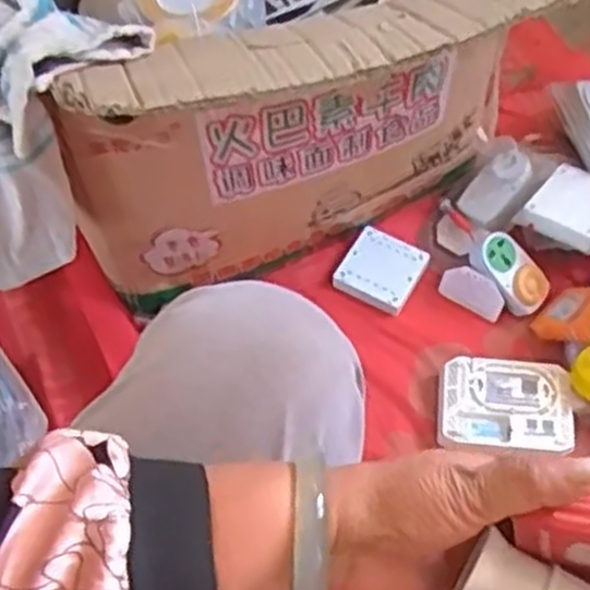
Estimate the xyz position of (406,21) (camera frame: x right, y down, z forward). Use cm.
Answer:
(8.7, -21.1, 65.1)

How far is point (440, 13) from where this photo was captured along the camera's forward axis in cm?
66.4

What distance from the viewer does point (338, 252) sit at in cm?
101.9

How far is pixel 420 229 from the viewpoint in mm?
1069

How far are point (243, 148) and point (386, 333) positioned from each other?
0.294 meters

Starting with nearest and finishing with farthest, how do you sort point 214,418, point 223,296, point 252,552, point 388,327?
point 252,552, point 214,418, point 223,296, point 388,327

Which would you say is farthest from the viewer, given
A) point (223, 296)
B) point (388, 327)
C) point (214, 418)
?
point (388, 327)

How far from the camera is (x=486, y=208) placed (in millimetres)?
1011

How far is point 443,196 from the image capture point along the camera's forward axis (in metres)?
1.059

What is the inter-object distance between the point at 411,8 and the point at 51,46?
27.6 cm

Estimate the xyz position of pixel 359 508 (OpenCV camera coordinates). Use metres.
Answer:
(0.027, 0.090, 0.345)

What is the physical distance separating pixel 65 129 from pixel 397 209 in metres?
0.451

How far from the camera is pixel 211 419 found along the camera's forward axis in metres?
0.403

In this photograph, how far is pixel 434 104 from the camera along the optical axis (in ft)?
2.803

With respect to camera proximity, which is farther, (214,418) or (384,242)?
(384,242)

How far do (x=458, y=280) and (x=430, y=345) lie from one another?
0.278 ft

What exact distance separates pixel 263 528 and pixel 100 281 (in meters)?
0.664

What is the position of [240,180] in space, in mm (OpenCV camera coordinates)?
(-51, -110, 831)

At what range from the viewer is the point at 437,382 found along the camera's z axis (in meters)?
0.935

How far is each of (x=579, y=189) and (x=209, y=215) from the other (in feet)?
1.385

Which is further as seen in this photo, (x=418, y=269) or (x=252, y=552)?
(x=418, y=269)

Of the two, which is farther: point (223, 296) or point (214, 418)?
point (223, 296)

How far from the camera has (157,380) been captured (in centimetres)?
41.7
